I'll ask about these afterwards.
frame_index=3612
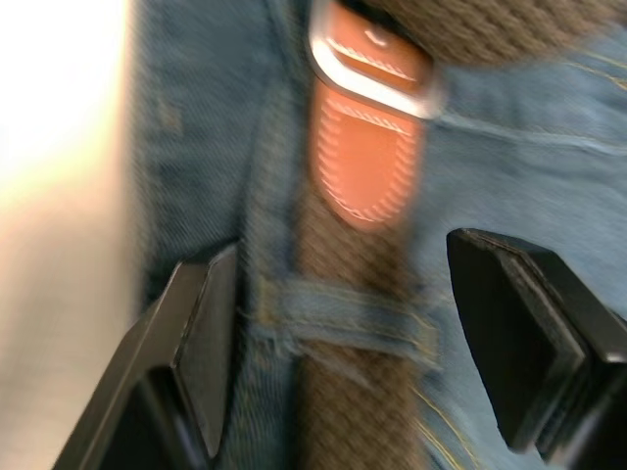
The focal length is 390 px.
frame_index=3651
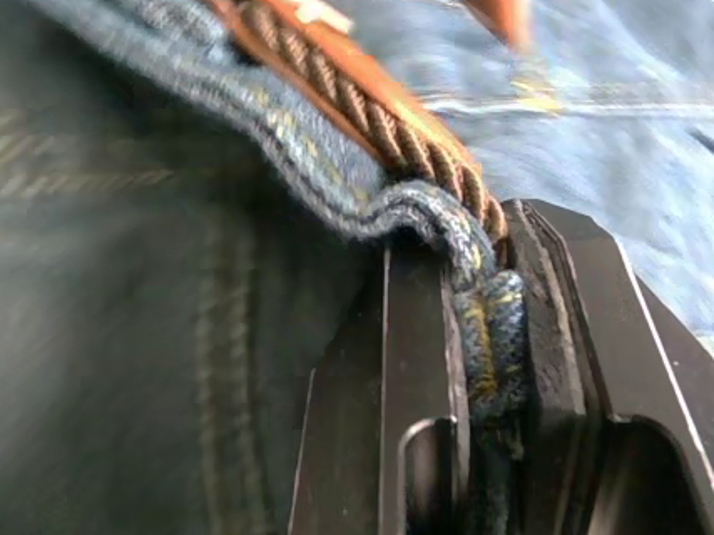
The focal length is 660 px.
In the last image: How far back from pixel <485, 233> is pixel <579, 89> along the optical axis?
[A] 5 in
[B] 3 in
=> A
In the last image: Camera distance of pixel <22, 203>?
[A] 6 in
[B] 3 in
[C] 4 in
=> C
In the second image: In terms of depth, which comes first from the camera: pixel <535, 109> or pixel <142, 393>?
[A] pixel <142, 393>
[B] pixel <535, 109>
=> A
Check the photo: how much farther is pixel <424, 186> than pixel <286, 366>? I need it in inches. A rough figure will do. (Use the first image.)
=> 1 in
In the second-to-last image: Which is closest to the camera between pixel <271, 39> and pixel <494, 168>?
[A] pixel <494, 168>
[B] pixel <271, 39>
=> B
